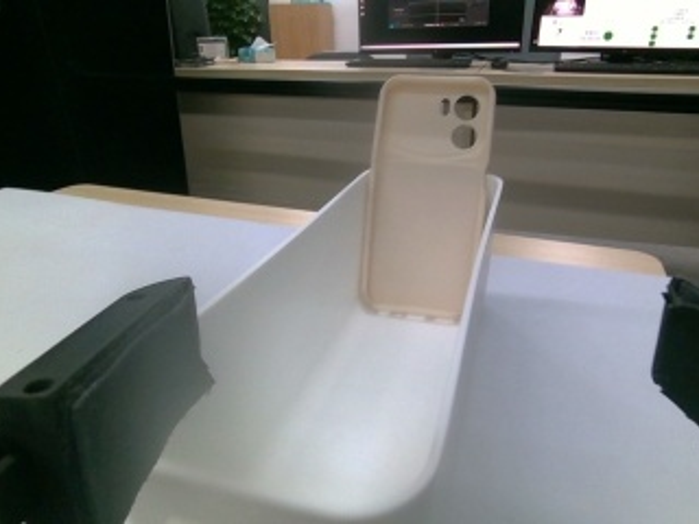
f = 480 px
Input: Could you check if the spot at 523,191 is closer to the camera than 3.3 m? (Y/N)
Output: Y
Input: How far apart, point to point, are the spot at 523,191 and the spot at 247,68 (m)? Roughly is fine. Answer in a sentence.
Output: In the real scene, the spot at 523,191 and the spot at 247,68 are separated by 1.0 m, point to point.
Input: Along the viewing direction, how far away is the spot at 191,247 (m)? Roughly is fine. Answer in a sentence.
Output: The camera sees the spot at 191,247 at a depth of 0.5 m.
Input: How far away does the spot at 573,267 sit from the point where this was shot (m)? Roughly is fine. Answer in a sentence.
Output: The spot at 573,267 sits 0.4 m from the camera.
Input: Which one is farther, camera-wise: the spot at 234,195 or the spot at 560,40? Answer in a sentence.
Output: Looking at the spot at 234,195 and the spot at 560,40, the one further back is the spot at 234,195.
